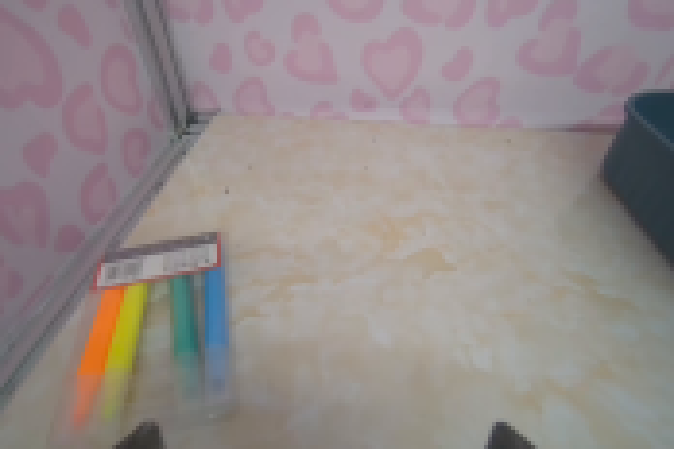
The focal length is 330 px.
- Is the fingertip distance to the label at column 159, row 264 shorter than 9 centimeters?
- No.
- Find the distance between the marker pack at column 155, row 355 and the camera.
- 22.0 centimeters.
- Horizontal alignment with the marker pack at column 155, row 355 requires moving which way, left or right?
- Left.
